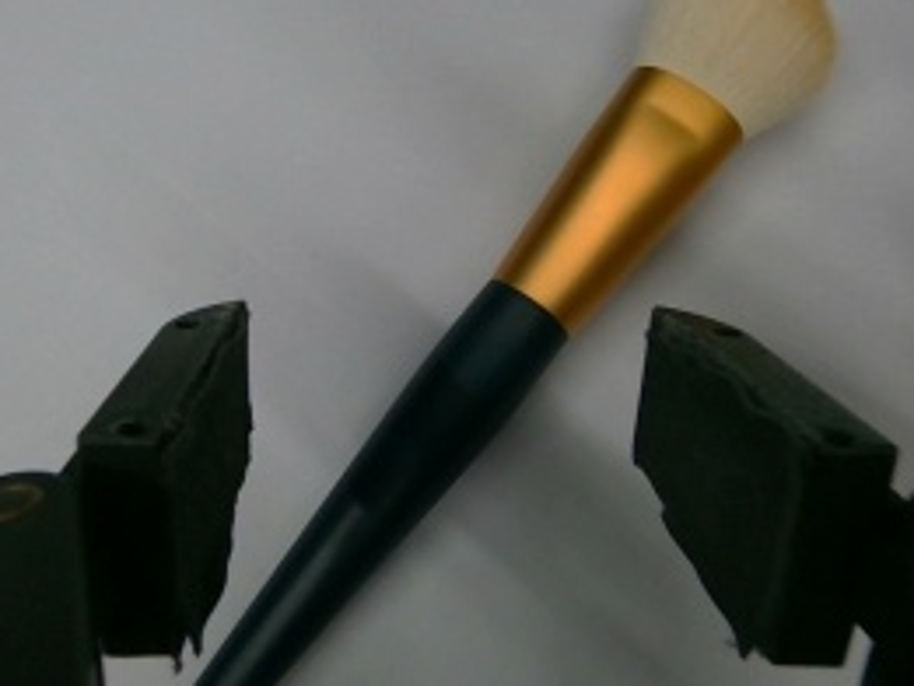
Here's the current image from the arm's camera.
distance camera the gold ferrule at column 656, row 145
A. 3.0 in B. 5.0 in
B
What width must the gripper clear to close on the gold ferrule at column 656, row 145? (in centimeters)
1.9 cm
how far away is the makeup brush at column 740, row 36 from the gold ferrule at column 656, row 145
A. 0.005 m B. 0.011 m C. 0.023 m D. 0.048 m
C
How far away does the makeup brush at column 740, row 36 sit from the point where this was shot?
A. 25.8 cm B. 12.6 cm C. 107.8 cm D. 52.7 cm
B
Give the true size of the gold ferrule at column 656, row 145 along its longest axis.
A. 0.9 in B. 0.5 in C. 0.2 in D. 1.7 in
D
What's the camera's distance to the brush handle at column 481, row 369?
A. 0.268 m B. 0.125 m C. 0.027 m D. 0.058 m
B
